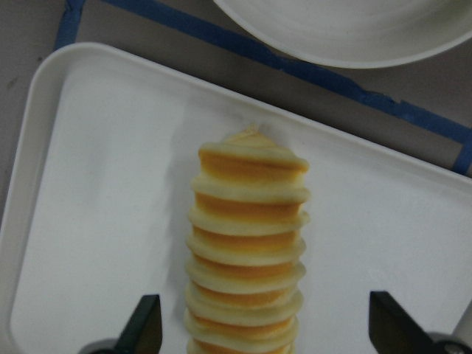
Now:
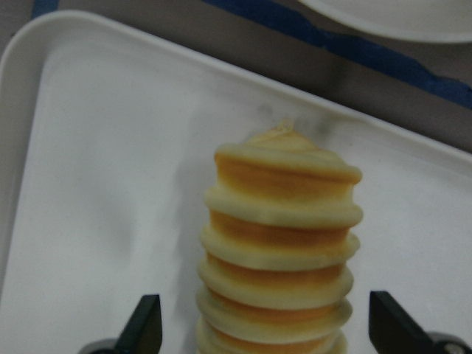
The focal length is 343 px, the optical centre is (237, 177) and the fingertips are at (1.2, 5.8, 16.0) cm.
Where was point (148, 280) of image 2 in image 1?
[145, 257]
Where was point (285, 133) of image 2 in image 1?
[252, 134]
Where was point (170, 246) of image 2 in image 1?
[163, 227]
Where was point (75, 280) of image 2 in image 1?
[84, 258]
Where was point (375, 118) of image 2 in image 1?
[320, 123]
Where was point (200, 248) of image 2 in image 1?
[188, 224]
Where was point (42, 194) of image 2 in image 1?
[59, 186]
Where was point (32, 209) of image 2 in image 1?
[50, 198]
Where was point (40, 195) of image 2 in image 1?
[57, 187]
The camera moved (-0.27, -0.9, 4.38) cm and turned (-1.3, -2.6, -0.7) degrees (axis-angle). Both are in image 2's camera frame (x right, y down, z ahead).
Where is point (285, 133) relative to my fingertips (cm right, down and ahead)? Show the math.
In image 1: (252, 134)
Lens distortion: small
Without the rotation = (252, 134) rotated by (1.3, 2.6, 0.7) degrees = (268, 126)
Disparity in x = 268 − 285 = -17 px
Pixels from centre = 268 − 237 = 31 px
Depth = (focal length × move right − pixels from centre × move ahead) ÷ disparity = (343 × (-0.27) − 31 × 4.38) ÷ (-17) = (-92.61 − 135.78) ÷ (-17) = -228.39 ÷ (-17) = 13.4 cm
Right of the camera = (x − centre x) × depth ÷ focal length = (285 − 237) × 13.4 ÷ 343 = 1.9 cm
Down from the camera = (y − centre y) × depth ÷ focal length = (133 − 177) × 13.4 ÷ 343 = -1.7 cm
Offset = (right, down, depth) − fingertips = (1.9, -1.7, 13.4) − (1.2, 5.8, 16.0) = (0.7, -7.5, -2.6) cm
Is that point where the fingertips would close? no
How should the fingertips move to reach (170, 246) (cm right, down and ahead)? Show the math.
In image 1: (163, 227)
Lens distortion: small
Without the rotation = (163, 227) rotated by (1.3, 2.6, 0.7) degrees = (179, 218)
Disparity in y = 218 − 246 = -28 px
Pixels from centre = 218 − 177 = 41 px
Depth = (focal length × move down − pixels from centre × move ahead) ÷ disparity = (343 × (-0.9) − 41 × 4.38) ÷ (-28) = (-308.7 − 179.58) ÷ (-28) = -488.28 ÷ (-28) = 17.4 cm
Right of the camera = (x − centre x) × depth ÷ focal length = (170 − 237) × 17.4 ÷ 343 = -3.4 cm
Down from the camera = (y − centre y) × depth ÷ focal length = (246 − 177) × 17.4 ÷ 343 = 3.5 cm
Offset = (right, down, depth) − fingertips = (-3.4, 3.5, 17.4) − (1.2, 5.8, 16.0) = (-4.6, -2.3, 1.4) cm
Is that point where the fingertips would close? no
